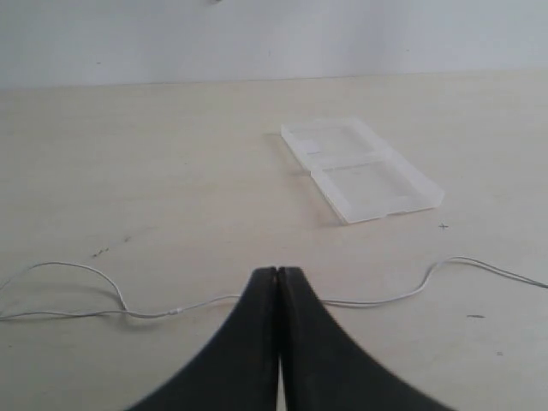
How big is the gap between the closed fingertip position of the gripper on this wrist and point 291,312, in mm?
29

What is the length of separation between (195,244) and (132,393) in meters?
0.134

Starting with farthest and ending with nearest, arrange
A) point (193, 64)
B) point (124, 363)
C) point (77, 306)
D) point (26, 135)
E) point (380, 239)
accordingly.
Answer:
point (193, 64) > point (26, 135) > point (380, 239) > point (77, 306) > point (124, 363)

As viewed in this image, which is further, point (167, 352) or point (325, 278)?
point (325, 278)

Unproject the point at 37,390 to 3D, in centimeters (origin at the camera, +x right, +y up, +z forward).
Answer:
(-14.5, -12.5, 26.2)

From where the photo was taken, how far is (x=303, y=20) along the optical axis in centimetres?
65.0

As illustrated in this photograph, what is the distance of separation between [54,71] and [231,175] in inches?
12.80

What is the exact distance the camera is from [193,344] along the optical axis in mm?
295

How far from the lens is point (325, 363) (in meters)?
0.071

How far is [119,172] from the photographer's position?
451mm

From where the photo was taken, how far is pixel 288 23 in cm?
64.6

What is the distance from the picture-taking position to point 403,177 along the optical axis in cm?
48.5

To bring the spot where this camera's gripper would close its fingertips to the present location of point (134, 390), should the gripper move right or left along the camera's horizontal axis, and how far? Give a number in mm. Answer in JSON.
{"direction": "left", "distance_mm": 88}

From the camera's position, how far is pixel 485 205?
45.5 centimetres

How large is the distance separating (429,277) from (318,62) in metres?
0.446

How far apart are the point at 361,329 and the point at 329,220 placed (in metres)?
0.122

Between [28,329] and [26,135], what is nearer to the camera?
[28,329]

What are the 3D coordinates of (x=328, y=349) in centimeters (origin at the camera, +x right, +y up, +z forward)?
(1.0, -2.9, 7.6)

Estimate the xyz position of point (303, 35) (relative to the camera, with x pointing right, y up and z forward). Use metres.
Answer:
(0.049, 0.237, 0.665)

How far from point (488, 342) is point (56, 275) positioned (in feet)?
1.092

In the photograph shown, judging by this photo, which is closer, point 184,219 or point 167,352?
point 167,352

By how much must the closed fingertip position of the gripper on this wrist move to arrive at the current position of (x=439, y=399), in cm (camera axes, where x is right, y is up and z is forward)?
(10.7, -10.7, 15.8)

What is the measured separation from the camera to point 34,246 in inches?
14.08

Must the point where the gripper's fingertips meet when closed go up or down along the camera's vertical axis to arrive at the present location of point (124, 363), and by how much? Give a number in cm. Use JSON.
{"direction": "down", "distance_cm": 8.5}

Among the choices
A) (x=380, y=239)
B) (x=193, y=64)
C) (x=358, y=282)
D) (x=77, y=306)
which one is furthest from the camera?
(x=193, y=64)

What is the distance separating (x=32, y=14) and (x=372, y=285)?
0.528 m

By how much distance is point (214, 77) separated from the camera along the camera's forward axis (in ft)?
2.182
